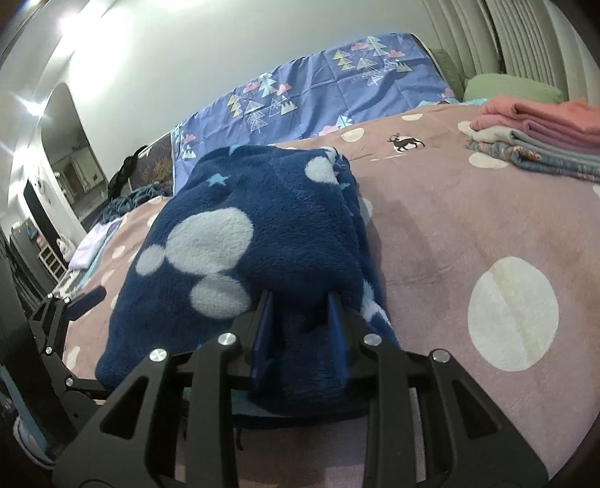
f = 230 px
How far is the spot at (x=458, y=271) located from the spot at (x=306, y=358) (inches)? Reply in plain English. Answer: ~4.4 inches
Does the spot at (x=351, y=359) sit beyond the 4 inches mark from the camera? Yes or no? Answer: No
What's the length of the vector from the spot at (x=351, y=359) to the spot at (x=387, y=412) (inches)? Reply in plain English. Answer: Somewhere around 1.0 inches.
